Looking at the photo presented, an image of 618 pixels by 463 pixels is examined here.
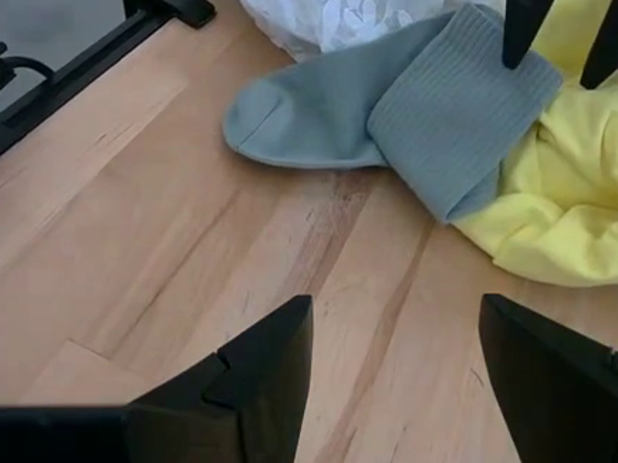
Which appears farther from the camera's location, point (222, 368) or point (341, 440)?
point (341, 440)

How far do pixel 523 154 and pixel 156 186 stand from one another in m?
0.218

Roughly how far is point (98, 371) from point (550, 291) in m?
0.270

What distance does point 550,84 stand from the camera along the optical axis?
0.821 feet

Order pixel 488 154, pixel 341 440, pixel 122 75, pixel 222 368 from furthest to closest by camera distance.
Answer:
pixel 122 75, pixel 488 154, pixel 341 440, pixel 222 368

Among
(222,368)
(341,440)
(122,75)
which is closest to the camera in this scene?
(222,368)

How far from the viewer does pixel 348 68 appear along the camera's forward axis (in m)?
0.287

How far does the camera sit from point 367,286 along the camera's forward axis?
0.268m

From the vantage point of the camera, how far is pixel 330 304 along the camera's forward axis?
0.256m

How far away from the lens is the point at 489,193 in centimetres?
27.3

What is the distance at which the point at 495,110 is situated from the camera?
0.260 m

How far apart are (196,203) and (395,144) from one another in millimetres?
125

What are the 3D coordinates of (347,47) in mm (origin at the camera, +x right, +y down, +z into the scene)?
(24, -114, 285)

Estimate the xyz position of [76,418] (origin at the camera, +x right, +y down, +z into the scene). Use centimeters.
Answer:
(-1.8, 1.4, 3.6)

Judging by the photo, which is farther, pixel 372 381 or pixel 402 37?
pixel 402 37

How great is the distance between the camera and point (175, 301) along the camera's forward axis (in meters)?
0.239

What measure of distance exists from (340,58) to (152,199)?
0.141 metres

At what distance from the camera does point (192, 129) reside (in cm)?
29.4

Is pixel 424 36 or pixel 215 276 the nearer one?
pixel 215 276

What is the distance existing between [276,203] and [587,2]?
251mm

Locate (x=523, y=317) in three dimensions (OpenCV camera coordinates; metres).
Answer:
(0.042, 0.017, 0.087)

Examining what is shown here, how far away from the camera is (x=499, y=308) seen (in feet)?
0.299

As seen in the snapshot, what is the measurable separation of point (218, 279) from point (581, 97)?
9.23 inches
